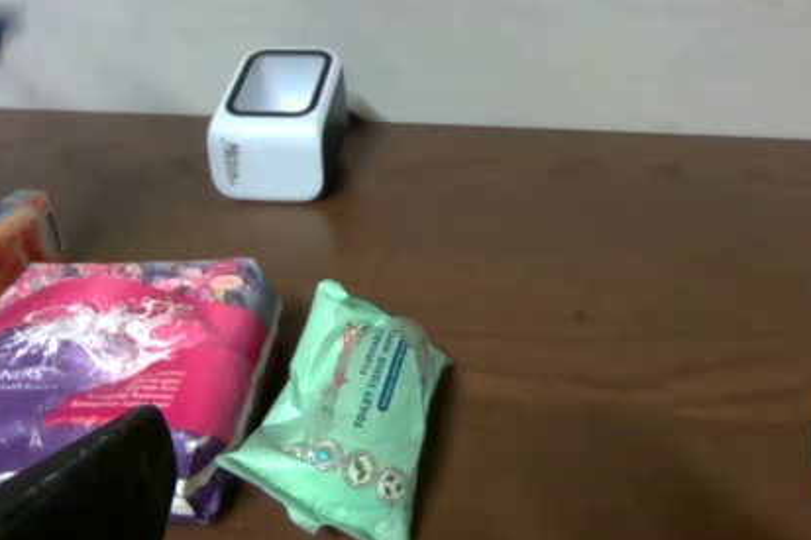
To narrow the gripper's gap from the white box-shaped barcode scanner, is a move to the left or to the right needed? Left.
Which sideways direction, as seen in the image, moves the gripper toward the packet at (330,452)? Left.
Moving the white box-shaped barcode scanner toward the packet: up or down, as seen in the picture? Down.
If the packet were pushed to the white box-shaped barcode scanner, would it move closer to the viewer or farther from the viewer? Farther.
